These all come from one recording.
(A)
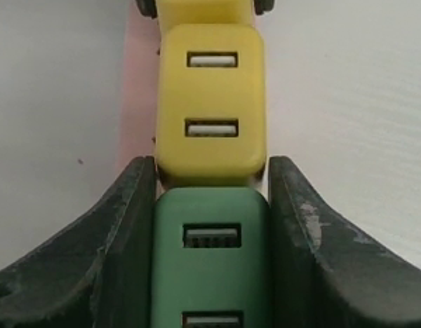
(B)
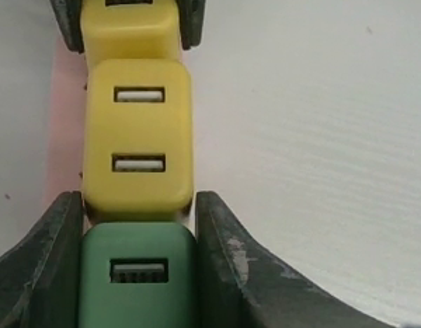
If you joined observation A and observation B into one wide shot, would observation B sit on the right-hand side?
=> yes
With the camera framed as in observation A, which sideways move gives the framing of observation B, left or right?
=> right
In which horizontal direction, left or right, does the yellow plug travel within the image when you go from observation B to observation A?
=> right
